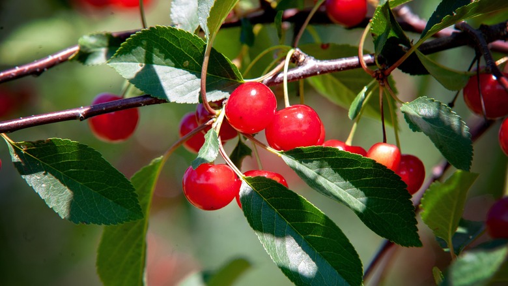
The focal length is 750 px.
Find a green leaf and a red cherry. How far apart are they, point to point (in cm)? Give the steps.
Green leaf: pixel (359, 189), depth ≈ 22.2 cm
Red cherry: pixel (210, 186), depth ≈ 22.6 cm
Gap across the image ≈ 4.4 cm
Depth gap = 22.6 − 22.2 = 0.4 cm
Total distance = √(gap across the image² + depth gap²) = √(4.4² + 0.4²) = 4.4 cm
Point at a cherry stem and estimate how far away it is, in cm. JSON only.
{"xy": [285, 76], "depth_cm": 24.2}
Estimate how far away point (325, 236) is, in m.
0.222
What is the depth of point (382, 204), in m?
0.221
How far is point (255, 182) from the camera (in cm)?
22.8
